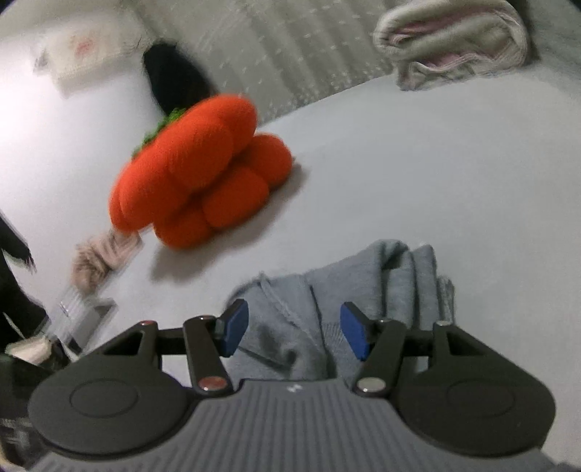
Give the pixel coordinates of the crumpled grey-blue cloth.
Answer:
(327, 290)

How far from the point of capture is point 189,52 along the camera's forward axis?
1871mm

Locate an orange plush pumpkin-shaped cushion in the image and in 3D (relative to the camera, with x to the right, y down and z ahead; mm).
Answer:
(196, 178), at (-145, -93, 377)

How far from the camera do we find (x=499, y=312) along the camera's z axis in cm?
15.3

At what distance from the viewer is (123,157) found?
1.78 meters

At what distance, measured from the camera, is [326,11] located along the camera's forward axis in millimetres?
1436

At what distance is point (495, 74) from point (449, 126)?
0.36 metres

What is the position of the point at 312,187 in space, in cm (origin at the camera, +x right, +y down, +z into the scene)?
(3.3, -9.4, 47.8)

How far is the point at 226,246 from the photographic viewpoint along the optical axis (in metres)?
0.47

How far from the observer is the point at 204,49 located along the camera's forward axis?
1830mm

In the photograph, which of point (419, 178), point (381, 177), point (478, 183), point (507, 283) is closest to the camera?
point (507, 283)

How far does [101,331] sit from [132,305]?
11.9 cm

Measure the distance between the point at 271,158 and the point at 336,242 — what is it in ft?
0.81

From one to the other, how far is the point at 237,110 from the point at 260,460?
46.5 centimetres

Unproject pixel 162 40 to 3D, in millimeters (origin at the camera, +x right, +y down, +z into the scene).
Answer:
(-1237, -1890, 1803)

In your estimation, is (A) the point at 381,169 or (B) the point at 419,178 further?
(A) the point at 381,169

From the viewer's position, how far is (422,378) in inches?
2.16

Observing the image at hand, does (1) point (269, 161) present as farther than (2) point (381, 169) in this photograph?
Yes

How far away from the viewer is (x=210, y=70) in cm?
195.7
